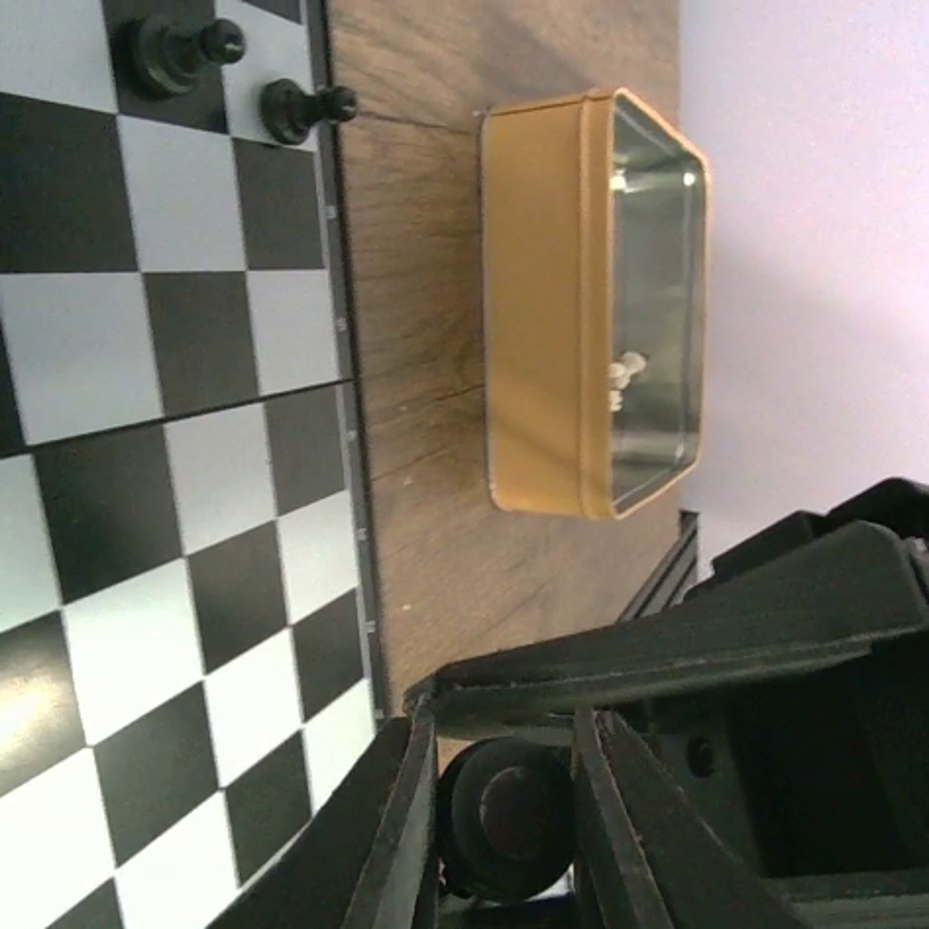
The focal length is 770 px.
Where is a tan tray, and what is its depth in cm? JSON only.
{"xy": [596, 187], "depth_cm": 30.6}
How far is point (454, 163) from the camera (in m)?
0.308
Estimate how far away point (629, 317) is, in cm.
49.3
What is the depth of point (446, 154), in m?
0.303
